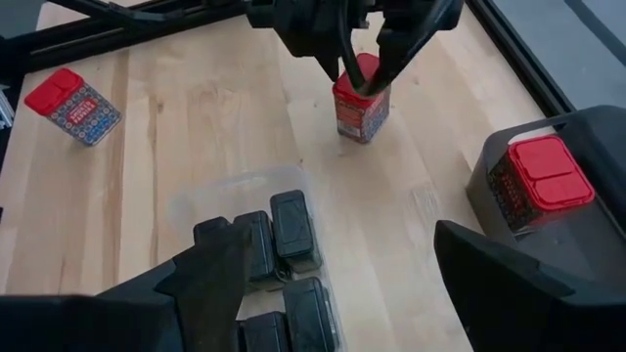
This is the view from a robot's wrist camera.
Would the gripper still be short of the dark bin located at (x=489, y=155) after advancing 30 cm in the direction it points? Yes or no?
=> no
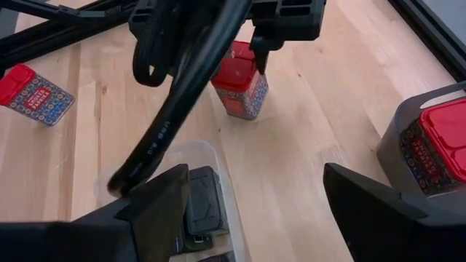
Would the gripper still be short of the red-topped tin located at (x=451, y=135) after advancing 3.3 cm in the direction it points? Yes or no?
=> yes
